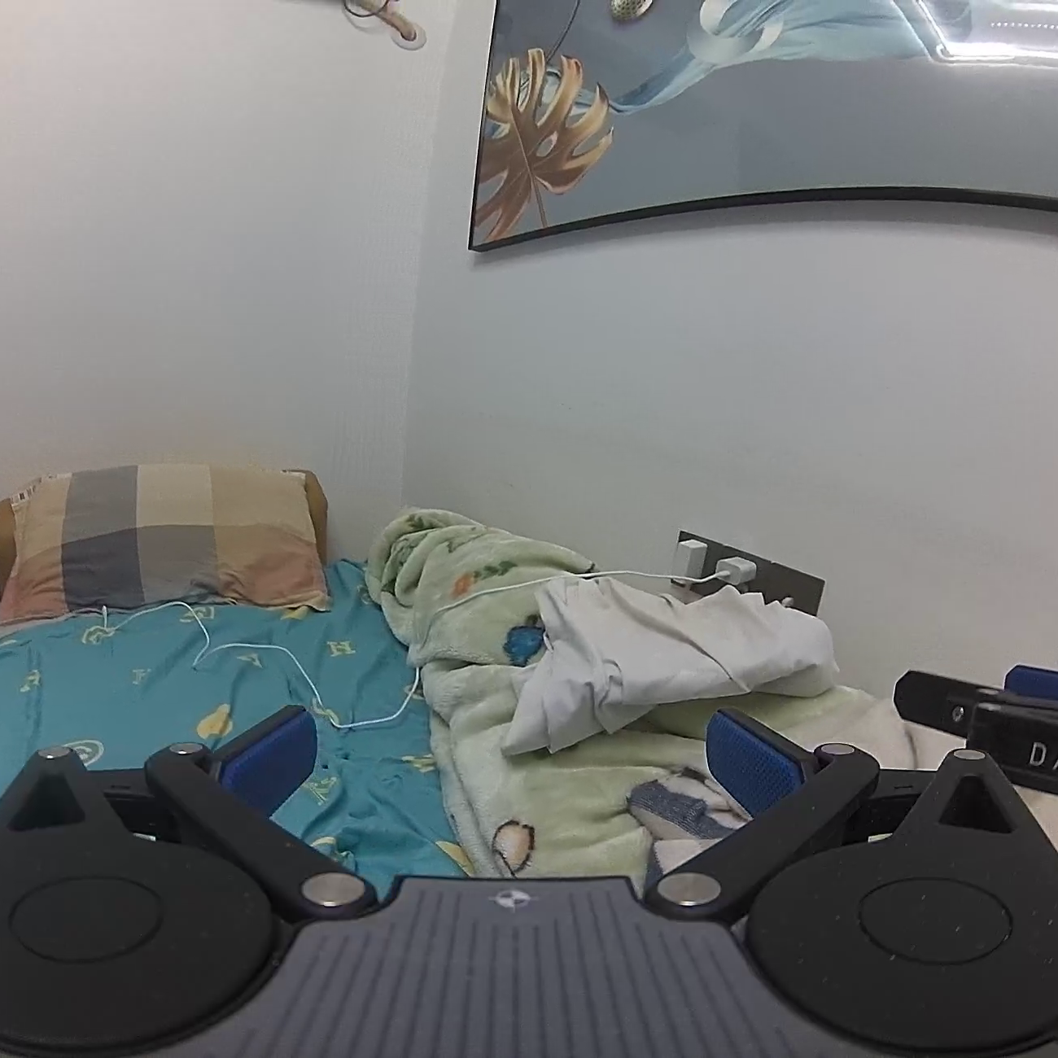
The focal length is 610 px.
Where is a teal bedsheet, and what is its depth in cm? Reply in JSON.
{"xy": [115, 696], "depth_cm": 75.0}
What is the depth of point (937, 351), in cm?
56.1
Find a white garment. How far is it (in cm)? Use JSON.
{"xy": [627, 652], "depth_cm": 52.6}
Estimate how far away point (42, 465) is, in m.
1.120
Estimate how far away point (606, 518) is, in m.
1.084
